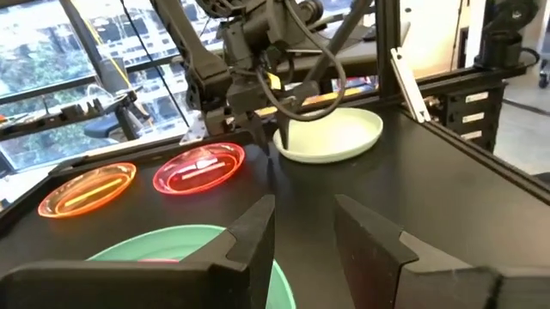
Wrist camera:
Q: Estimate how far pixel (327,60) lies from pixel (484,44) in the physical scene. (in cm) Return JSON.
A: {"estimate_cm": 32.4}
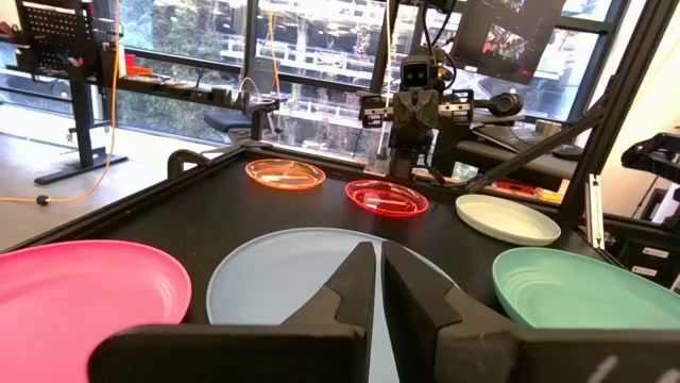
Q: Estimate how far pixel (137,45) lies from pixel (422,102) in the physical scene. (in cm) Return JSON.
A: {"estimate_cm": 381.1}
